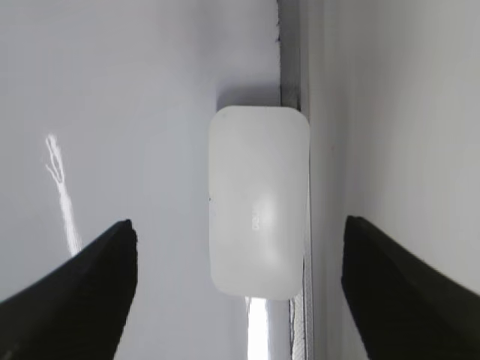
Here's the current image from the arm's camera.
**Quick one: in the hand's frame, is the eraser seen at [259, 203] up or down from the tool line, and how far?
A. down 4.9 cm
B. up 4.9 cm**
A

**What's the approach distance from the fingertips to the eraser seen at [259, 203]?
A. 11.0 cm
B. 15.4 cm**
A

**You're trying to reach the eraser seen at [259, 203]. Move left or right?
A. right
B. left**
A

